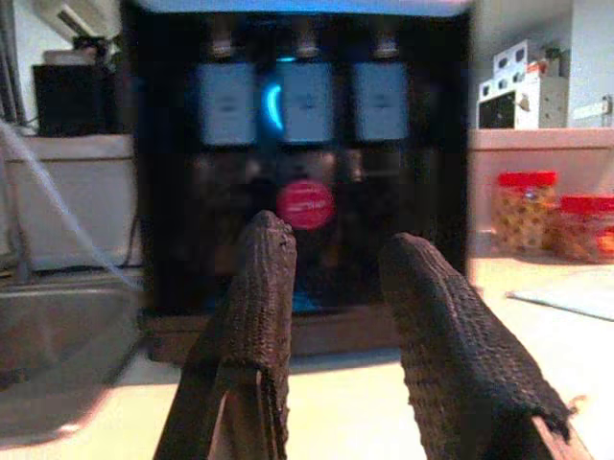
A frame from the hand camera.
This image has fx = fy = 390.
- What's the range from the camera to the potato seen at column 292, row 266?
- I don't see a potato.
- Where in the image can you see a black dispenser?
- column 296, row 163
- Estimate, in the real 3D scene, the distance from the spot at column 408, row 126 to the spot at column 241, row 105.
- 0.148 metres or so.
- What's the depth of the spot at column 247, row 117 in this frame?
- Estimated at 0.336 metres.
